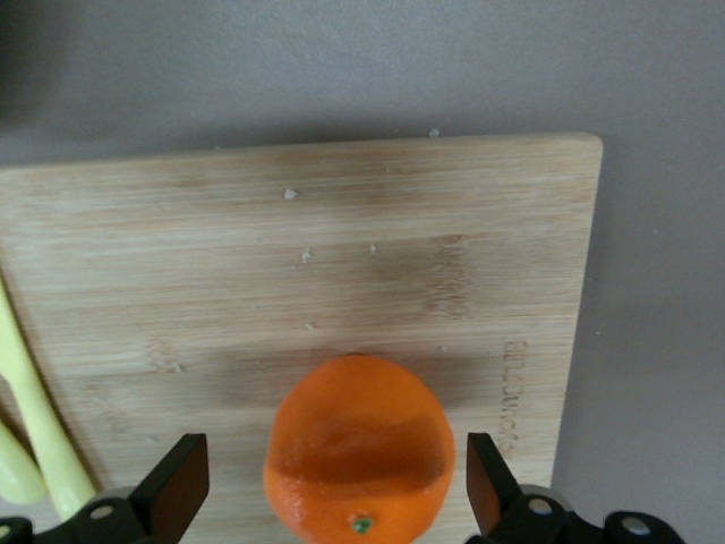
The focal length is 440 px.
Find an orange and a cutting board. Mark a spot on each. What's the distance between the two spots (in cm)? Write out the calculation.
Orange: pixel (360, 456), depth ≈ 14.6 cm
Cutting board: pixel (182, 283), depth ≈ 17.5 cm
Difference in the image plane ≈ 9.1 cm
Depth difference = 17.5 - 14.6 = 2.9 cm
Distance = √(difference in the image plane² + depth difference²) = √(9.1² + 2.9²) = 9.6 cm
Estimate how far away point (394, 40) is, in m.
0.155
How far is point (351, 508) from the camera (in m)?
0.146
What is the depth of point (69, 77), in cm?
15.6
